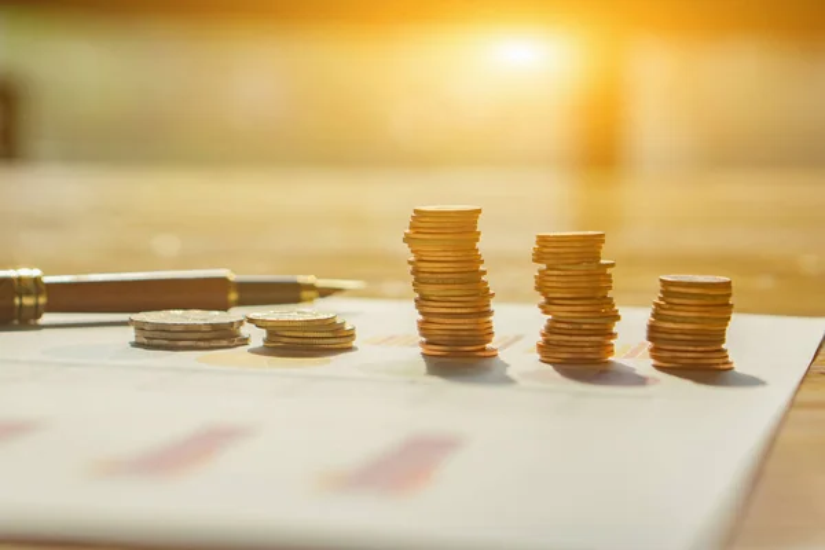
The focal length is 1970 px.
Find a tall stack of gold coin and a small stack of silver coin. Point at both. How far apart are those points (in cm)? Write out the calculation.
Tall stack of gold coin: pixel (450, 282), depth ≈ 40.4 cm
Small stack of silver coin: pixel (187, 329), depth ≈ 40.7 cm
Gap across the image ≈ 5.5 cm
Depth gap = 40.7 - 40.4 = 0.3 cm
Distance = sqrt(gap across the image^2 + depth gap^2) = sqrt(5.5^2 + 0.3^2) = 5.5 cm
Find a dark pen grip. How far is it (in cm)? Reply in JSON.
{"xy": [140, 292], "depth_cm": 45.2}
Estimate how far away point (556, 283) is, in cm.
39.9
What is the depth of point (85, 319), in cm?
45.5
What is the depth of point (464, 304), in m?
0.404
